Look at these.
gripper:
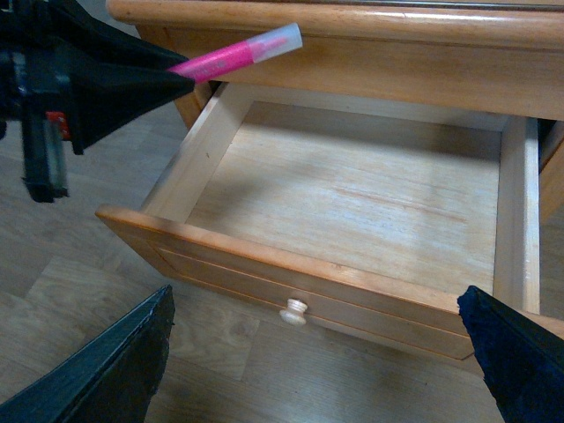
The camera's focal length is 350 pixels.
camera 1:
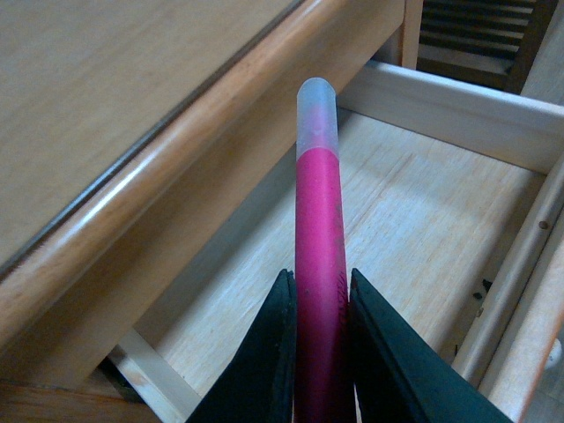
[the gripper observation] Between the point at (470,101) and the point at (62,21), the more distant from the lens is the point at (470,101).
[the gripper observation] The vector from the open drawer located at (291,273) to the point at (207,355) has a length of 0.430 metres.
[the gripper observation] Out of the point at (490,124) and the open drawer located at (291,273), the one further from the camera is the point at (490,124).
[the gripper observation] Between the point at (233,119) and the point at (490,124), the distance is 0.316 metres.
